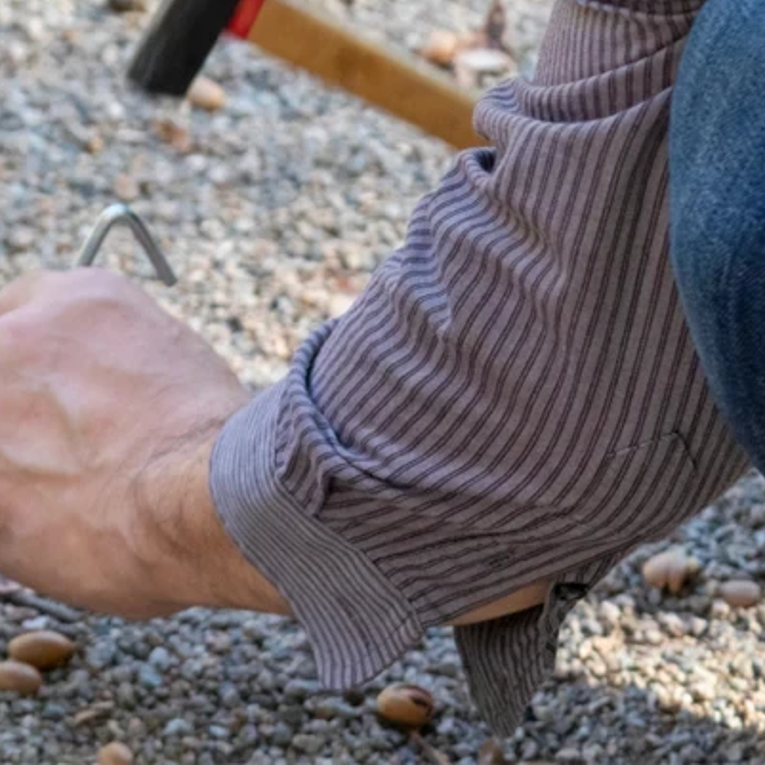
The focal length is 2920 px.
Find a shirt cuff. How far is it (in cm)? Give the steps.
Position in the image: (306, 552)
Endpoints: (226, 426), (378, 670)
Size in pixels = √((378 − 226)² + (670 − 426)²) = 287 px
Actual size ≈ 9.0 cm
Depth = focal length × actual size / size in pixels = 2920 × 9.0 / 287 = 91.6 cm
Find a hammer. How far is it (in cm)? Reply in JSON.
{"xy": [287, 25], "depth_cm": 121.4}
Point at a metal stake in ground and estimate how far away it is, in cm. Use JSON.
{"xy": [82, 262], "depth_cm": 110.7}
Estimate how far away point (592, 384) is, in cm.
85.3
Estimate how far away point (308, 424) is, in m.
0.895
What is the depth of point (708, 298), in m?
0.794
